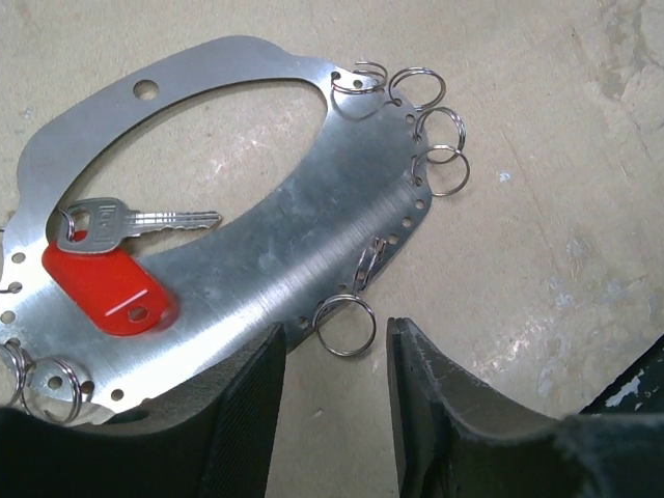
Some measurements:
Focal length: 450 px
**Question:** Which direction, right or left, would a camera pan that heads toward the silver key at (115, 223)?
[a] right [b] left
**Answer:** b

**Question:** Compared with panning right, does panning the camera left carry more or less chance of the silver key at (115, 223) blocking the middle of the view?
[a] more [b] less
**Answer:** a

